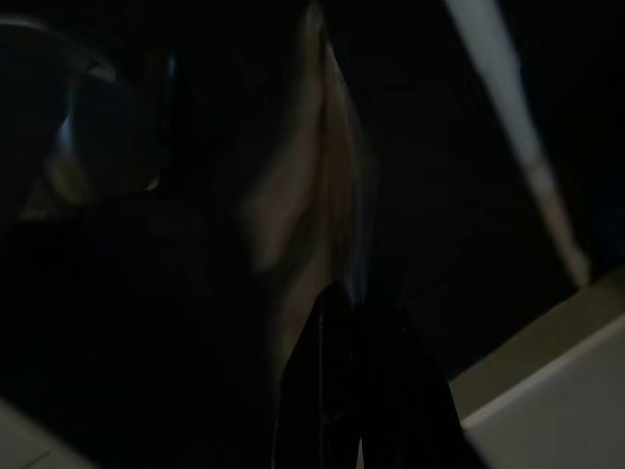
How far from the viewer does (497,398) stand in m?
0.81

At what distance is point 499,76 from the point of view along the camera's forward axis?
59.4cm

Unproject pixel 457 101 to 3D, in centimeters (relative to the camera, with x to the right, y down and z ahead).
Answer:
(20.4, -18.8, 58.8)

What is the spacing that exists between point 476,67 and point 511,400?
616 millimetres

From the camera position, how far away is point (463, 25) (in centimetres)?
55.9

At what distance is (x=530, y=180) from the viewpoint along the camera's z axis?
0.67 metres

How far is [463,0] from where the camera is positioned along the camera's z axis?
54.9 centimetres

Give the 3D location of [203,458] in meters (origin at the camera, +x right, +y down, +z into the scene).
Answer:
(-0.213, 0.436, 0.825)

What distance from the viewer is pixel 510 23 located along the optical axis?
1.884ft

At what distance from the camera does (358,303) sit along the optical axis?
94 millimetres

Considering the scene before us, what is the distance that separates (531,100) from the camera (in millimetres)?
619

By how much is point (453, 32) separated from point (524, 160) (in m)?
0.23

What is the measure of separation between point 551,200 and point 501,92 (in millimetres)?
219

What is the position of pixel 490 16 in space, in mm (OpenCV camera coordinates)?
(242, -298, 565)

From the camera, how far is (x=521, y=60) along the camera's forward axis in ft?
1.95
